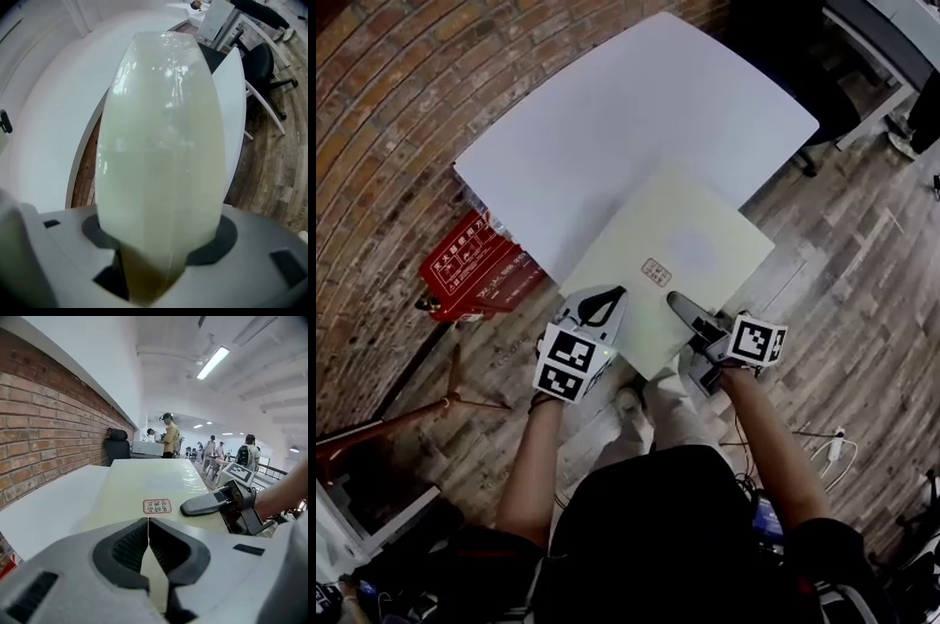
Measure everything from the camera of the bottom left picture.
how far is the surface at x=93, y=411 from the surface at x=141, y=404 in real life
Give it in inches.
They're about 97.3 inches apart.

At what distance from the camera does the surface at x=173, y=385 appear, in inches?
It's about 105.7 inches away.

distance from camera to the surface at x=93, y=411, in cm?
Somewhere near 73.2 centimetres.

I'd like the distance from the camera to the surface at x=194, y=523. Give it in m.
Maybe 0.135 metres.

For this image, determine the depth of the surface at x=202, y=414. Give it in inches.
Roughly 122.2 inches from the viewpoint.

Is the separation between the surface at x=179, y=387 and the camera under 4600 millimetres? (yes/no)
yes

